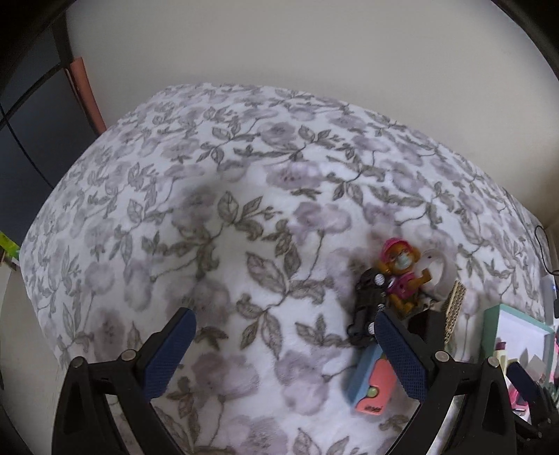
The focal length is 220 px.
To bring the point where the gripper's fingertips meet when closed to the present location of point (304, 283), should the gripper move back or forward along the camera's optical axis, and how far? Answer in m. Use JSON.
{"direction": "forward", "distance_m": 0.077}

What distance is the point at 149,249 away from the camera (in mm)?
222

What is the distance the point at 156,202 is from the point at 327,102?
383mm

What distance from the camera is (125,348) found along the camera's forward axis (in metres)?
0.167

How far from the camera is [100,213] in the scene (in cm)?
25.0

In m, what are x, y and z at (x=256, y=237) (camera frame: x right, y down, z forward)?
(-0.029, -0.009, 0.230)

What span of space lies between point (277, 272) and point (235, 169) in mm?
147

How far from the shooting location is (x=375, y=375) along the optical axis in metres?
0.149

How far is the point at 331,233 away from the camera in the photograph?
0.232m

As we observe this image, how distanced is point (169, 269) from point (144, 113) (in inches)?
19.03

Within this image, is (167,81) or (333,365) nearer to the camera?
(333,365)

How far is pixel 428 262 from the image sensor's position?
0.205m

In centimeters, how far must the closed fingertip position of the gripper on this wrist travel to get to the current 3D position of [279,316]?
6.9

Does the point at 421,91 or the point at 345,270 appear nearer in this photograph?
the point at 345,270

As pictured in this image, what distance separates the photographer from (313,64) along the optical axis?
0.346 m

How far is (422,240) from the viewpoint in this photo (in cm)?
22.9

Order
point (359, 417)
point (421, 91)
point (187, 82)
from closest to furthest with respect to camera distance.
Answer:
point (359, 417) → point (421, 91) → point (187, 82)

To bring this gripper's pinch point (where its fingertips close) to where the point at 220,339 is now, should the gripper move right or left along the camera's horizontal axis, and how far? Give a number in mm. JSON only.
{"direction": "left", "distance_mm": 58}

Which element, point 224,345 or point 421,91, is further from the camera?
point 421,91

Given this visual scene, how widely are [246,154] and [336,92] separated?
0.281m

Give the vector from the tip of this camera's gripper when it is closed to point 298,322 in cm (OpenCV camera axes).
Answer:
(1.5, 3.6, 5.9)

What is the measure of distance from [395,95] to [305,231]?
379 mm

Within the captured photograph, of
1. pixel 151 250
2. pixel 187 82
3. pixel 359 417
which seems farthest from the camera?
pixel 187 82

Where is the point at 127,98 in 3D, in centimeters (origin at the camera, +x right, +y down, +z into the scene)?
(-65.9, -62.5, 56.3)

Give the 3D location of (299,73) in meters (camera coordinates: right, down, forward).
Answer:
(0.038, -0.393, 0.373)

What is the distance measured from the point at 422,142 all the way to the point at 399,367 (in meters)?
0.426

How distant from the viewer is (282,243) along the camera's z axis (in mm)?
227
